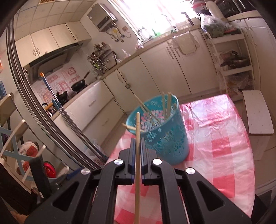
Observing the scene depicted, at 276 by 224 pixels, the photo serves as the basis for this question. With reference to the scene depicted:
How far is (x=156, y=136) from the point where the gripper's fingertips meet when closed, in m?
0.07

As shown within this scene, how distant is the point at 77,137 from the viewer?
3.645ft

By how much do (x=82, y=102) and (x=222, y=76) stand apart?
5.099 feet

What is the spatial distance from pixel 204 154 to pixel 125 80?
52.52 inches

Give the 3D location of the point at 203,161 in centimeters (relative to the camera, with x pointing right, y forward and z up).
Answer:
(16.7, 21.4, -11.7)

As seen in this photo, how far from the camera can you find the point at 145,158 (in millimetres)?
86

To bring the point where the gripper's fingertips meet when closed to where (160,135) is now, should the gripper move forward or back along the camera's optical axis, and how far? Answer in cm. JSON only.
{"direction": "forward", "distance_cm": 6.0}

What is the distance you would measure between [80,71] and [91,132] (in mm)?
1347

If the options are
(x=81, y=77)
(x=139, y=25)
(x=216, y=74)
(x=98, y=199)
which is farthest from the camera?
(x=81, y=77)

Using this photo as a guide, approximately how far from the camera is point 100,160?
802 millimetres

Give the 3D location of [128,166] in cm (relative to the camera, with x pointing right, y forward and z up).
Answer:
(-0.7, 7.9, -4.1)

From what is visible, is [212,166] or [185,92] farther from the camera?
[185,92]

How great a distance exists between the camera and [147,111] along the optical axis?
0.964 feet

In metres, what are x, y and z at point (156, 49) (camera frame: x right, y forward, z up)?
(0.193, 0.959, 0.702)

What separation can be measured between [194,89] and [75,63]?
2.16 metres

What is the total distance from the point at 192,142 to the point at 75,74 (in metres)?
2.18

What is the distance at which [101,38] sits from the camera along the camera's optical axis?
153.1 cm

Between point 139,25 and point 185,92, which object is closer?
point 185,92

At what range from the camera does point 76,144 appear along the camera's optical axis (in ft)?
3.55

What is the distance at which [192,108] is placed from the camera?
0.40 m

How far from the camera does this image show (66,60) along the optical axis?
57.19 inches

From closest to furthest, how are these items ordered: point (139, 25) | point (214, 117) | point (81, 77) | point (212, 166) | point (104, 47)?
1. point (212, 166)
2. point (214, 117)
3. point (139, 25)
4. point (104, 47)
5. point (81, 77)

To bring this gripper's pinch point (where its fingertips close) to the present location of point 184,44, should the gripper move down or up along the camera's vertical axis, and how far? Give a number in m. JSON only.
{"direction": "up", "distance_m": 0.653}

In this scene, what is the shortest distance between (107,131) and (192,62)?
139.3 cm

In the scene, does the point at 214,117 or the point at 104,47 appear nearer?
the point at 214,117

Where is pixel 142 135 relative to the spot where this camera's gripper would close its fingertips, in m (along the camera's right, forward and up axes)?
(0.006, 0.067, -0.001)

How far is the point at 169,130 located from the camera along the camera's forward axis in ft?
0.62
